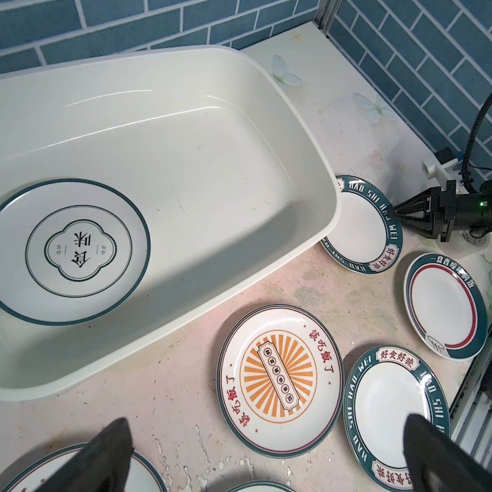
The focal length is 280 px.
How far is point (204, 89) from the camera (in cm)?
44.8
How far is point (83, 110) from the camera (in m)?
0.377
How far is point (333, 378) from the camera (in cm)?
39.7
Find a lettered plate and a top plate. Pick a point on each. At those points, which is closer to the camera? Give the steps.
Lettered plate: pixel (393, 388), depth: about 42.8 cm
Top plate: pixel (443, 300), depth: about 51.1 cm
Comparison: 42.8 < 51.1
Closer to the camera: lettered plate
